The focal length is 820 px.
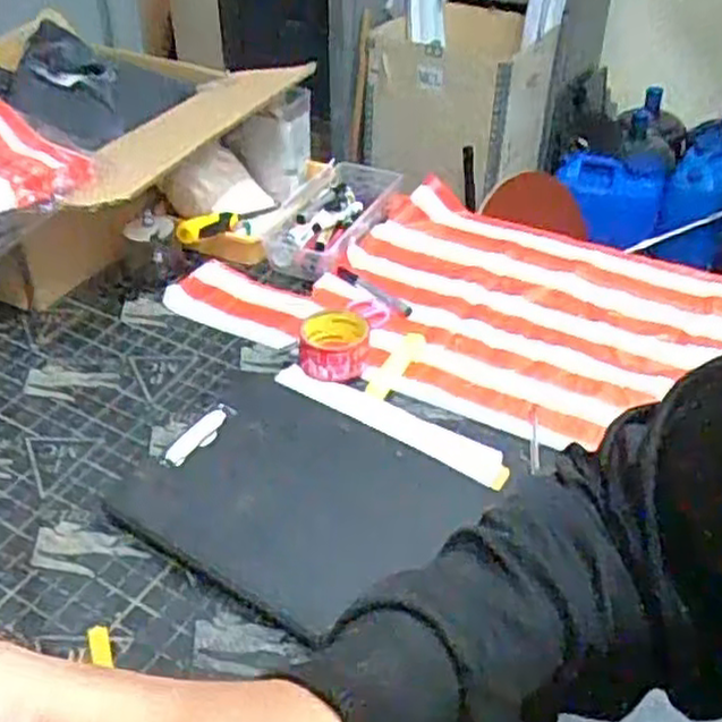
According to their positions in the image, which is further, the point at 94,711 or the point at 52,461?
the point at 52,461

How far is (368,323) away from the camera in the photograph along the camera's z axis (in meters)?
1.055

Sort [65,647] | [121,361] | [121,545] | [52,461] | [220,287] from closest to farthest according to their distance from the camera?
[65,647] < [121,545] < [52,461] < [121,361] < [220,287]

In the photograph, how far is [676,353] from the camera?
3.374 ft

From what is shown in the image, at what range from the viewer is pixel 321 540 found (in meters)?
0.800

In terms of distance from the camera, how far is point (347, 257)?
3.818 feet

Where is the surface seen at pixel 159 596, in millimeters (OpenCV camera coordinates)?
(-186, 217, 764)

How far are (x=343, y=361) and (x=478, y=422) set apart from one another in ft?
0.565

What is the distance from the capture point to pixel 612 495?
0.360 meters

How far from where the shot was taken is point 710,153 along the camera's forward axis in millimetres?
2619

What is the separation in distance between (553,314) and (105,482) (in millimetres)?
603

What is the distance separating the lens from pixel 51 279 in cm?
108.9

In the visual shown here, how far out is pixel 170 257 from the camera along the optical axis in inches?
44.45

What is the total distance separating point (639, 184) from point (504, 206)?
0.469m

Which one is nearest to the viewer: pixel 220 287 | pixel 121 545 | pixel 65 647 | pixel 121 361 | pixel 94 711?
pixel 94 711

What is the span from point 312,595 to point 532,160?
190.8 centimetres

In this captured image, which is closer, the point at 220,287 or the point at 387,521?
the point at 387,521

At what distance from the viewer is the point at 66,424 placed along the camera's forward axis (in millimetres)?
938

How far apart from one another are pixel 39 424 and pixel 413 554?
1.499 feet

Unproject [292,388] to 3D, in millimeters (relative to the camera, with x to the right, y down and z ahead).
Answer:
(-80, 32, 971)

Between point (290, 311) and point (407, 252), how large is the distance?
8.61 inches

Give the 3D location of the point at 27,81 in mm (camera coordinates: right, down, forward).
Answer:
(-509, -427, 1224)

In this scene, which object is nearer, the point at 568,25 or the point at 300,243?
the point at 300,243
